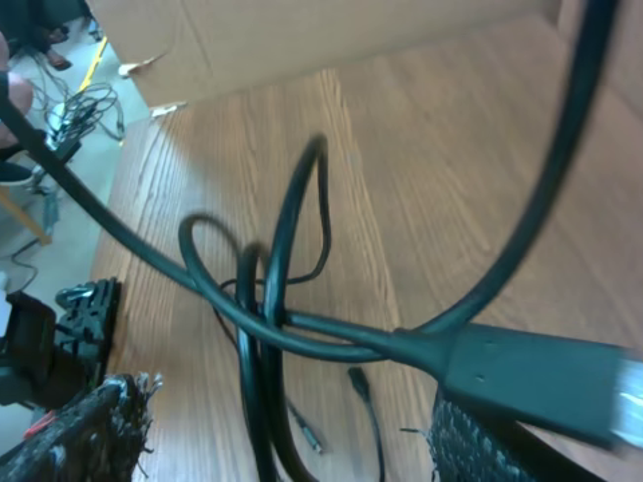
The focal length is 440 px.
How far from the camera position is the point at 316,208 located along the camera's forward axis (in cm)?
61.9

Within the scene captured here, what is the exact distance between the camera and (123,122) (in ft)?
7.916

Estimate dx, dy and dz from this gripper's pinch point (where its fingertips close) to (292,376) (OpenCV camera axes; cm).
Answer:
(-2.6, 11.5, 38.1)

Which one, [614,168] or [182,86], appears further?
[182,86]

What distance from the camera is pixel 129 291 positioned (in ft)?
1.940

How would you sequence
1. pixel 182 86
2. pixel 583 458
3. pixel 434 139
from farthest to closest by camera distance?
pixel 182 86 > pixel 434 139 > pixel 583 458

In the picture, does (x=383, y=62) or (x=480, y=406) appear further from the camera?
(x=383, y=62)

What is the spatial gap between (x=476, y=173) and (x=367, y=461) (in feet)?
1.288

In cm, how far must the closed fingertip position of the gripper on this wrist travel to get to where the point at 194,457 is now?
41.5

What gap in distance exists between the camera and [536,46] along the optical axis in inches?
29.45

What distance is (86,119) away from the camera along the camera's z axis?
248.5 centimetres

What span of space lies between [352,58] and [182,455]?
0.725 m

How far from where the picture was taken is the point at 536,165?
59.2 cm

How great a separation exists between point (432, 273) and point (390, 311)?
0.069 meters

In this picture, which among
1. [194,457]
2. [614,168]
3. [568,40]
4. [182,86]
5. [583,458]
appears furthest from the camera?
[182,86]

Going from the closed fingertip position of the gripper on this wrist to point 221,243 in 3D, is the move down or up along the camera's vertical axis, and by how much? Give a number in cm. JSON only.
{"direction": "up", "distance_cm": 3.1}

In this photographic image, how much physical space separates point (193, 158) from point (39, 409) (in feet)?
1.453

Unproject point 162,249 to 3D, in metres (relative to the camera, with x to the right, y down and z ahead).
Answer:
(-0.233, 0.013, 0.625)

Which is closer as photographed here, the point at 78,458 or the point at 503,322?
the point at 78,458

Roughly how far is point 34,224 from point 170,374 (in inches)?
71.87

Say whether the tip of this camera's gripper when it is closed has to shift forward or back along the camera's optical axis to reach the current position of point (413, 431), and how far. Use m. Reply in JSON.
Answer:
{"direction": "forward", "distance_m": 0.328}

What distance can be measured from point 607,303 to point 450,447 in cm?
46.7

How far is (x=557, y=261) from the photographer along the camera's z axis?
0.503 metres

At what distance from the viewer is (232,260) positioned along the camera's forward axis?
0.590 m

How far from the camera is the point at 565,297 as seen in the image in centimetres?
47.6

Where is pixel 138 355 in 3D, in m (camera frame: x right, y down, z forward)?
(-0.227, 0.142, 0.526)

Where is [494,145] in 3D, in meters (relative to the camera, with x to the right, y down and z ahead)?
(0.244, -0.136, 0.628)
